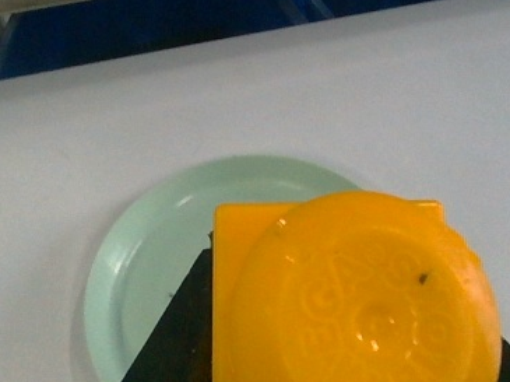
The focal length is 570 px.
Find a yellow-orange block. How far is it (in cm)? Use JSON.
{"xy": [355, 329], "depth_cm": 6.0}
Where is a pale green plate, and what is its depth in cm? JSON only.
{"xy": [172, 260], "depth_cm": 33.5}
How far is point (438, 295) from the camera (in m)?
0.06
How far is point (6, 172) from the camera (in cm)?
40.3
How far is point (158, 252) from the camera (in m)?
0.34
